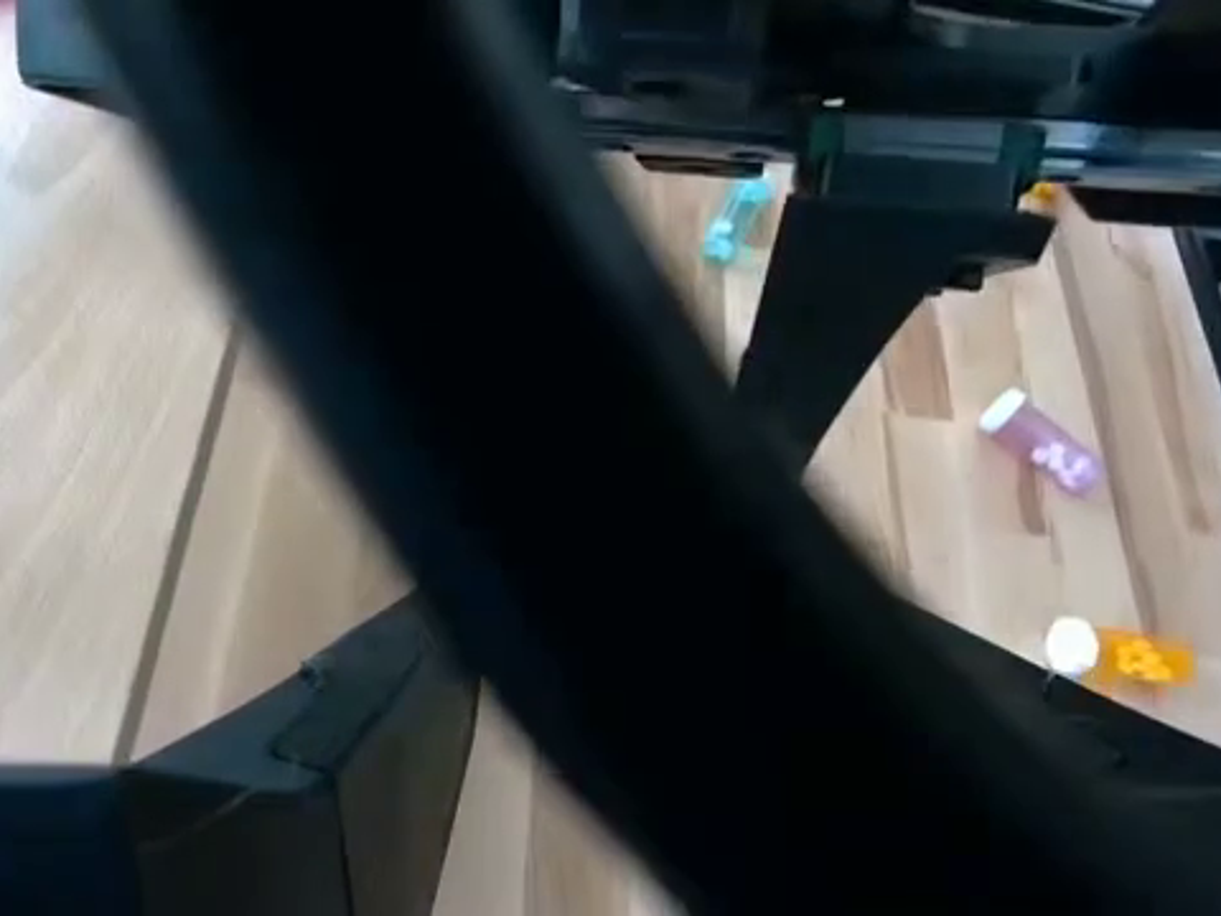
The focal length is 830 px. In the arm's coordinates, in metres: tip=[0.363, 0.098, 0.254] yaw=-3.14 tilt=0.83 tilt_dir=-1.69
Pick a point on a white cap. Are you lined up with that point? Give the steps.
White cap: at (1072, 637)
Going straight down, the gripper lands at: (531, 798)
Gap right in the image: about 0.265 m
Gap up in the image: about 0.075 m
Image right, in the arm's axes = (cos(yaw), sin(yaw)) = (cos(-3.14), sin(-3.14)) = (-1.000, -0.002)
Image up, in the arm's axes = (-sin(yaw), cos(yaw)) = (0.002, -1.000)
Move = gap right * image right + gap up * image up = 0.265 * (-1.000, -0.002) + 0.075 * (0.002, -1.000) = (-0.265, -0.076) m
New position = tip + move = (0.363, 0.098) + (-0.265, -0.076) = (0.098, 0.022) m
Length of the move = sqrt((-0.265)^2 + (-0.076)^2) = 0.276 m
Lined up (within 0.02 m)? 0.276 >= 0.02, so no
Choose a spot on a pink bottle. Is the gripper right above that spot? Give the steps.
Pink bottle: at (1016, 423)
Going straight down, the gripper lands at: (531, 798)
Gap right in the image: about 0.258 m
Gap up in the image: about 0.191 m
Image right, in the arm's axes = (cos(yaw), sin(yaw)) = (cos(-3.14), sin(-3.14)) = (-1.000, -0.002)
Image up, in the arm's axes = (-sin(yaw), cos(yaw)) = (0.002, -1.000)
Move = gap right * image right + gap up * image up = 0.258 * (-1.000, -0.002) + 0.191 * (0.002, -1.000) = (-0.258, -0.192) m
New position = tip + move = (0.363, 0.098) + (-0.258, -0.192) = (0.105, -0.094) m
Length of the move = sqrt((-0.258)^2 + (-0.192)^2) = 0.322 m
Lined up (within 0.02 m)? 0.322 >= 0.02, so no
